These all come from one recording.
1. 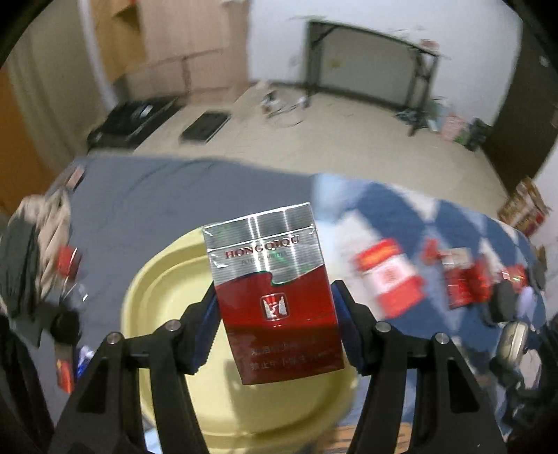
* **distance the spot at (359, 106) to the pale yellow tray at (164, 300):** 181 centimetres
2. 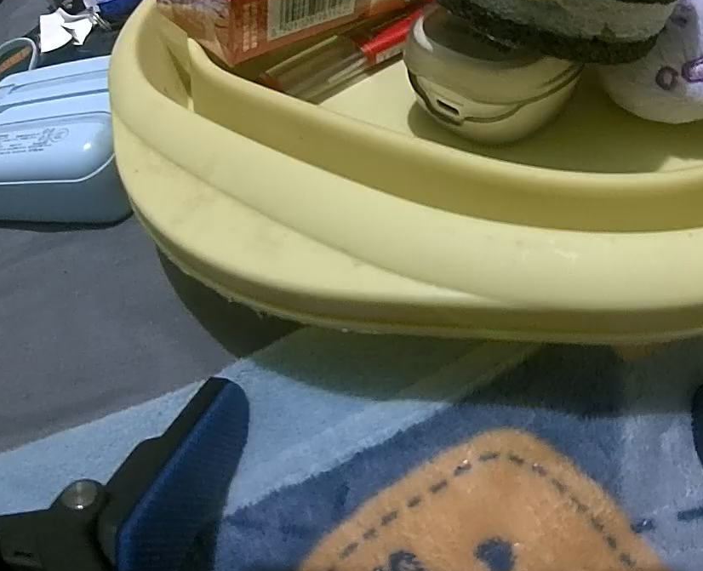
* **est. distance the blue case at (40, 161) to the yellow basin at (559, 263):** 15 centimetres
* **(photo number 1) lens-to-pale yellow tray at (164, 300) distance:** 24 centimetres
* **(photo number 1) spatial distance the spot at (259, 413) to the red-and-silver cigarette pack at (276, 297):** 19 centimetres
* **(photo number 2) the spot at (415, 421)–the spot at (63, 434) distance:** 9 centimetres
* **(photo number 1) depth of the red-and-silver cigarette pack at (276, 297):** 9 centimetres
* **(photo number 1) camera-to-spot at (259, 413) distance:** 18 centimetres
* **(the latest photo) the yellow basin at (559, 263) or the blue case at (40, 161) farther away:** the blue case
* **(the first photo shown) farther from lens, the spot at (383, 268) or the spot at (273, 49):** the spot at (273, 49)
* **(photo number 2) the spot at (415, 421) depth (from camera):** 10 centimetres
